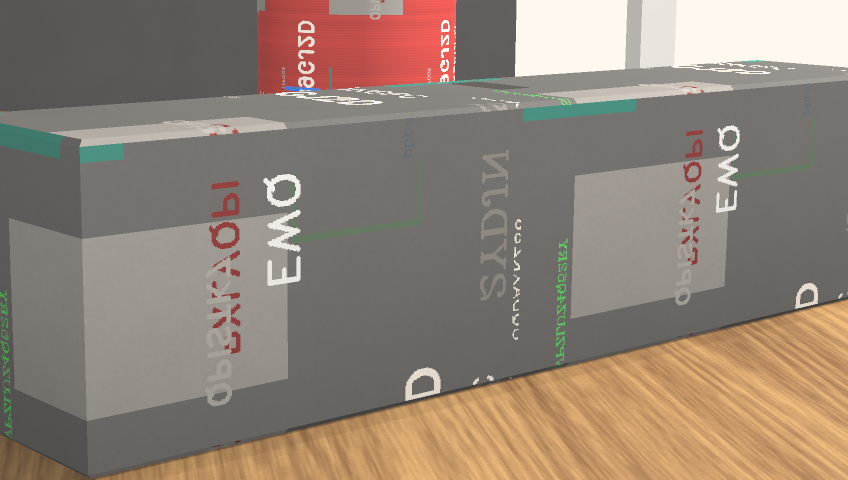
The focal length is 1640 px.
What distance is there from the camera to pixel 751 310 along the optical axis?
0.300 m

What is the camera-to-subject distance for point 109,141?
205 millimetres

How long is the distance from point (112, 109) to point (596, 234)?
0.082 meters

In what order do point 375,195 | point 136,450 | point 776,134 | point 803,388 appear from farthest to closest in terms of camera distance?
point 776,134 > point 803,388 > point 375,195 > point 136,450

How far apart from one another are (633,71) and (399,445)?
0.114 meters

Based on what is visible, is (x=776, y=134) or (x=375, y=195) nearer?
(x=375, y=195)

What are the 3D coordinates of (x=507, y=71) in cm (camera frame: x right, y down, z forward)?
(4.4, -8.8, 85.3)

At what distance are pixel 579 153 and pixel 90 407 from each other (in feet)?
0.306

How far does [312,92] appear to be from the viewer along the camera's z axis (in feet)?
0.869

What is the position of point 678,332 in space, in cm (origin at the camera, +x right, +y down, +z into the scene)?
(4.5, 1.6, 28.6)

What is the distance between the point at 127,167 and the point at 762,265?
0.137m

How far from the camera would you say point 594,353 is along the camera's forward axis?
0.894 ft

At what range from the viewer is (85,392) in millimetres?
208

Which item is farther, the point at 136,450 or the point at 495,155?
the point at 495,155

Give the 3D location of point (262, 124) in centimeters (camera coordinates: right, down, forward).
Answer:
(-2.2, -1.6, 22.1)

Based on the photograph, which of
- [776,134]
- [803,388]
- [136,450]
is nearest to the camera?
[136,450]

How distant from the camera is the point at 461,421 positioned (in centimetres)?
23.8

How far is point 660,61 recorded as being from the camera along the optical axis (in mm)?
2062

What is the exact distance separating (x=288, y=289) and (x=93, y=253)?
3.2cm

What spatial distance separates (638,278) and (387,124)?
0.064 m

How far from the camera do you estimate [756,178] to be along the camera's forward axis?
0.295 m

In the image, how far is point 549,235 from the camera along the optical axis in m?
0.261

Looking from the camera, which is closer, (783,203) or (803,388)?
(803,388)
